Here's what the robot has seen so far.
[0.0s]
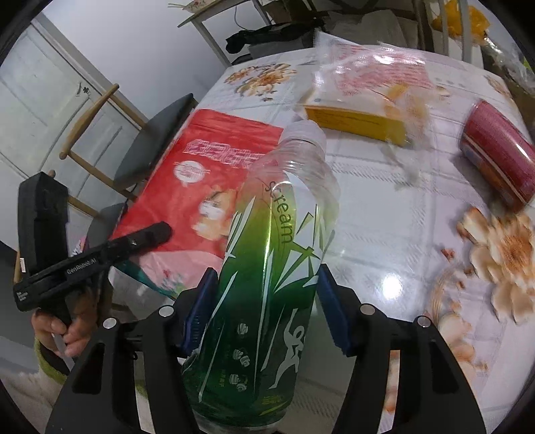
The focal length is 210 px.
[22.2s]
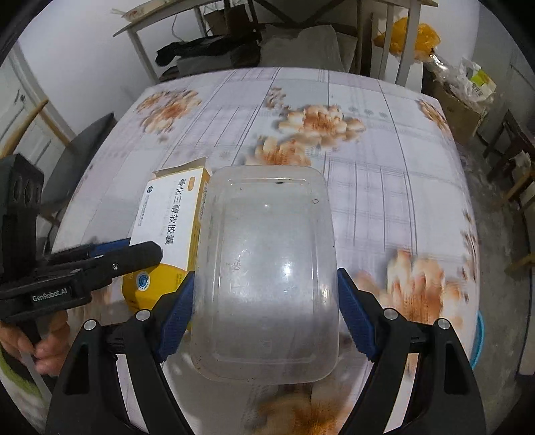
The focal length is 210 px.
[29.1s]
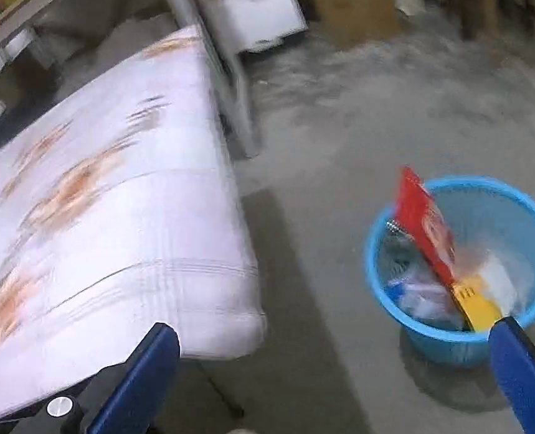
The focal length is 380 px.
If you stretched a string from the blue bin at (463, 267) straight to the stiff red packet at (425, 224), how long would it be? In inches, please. approximately 3.2 inches
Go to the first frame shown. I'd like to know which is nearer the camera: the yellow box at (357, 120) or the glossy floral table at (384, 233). the glossy floral table
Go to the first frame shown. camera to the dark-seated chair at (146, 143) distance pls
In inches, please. approximately 25.2 inches
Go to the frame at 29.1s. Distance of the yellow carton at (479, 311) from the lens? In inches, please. approximately 15.1 inches
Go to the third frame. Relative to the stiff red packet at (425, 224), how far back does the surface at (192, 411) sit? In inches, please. approximately 8.7 inches
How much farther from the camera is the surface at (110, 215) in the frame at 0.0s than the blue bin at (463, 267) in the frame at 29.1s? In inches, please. 2.8 inches
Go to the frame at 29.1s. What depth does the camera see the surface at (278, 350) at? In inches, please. approximately 26.8 inches
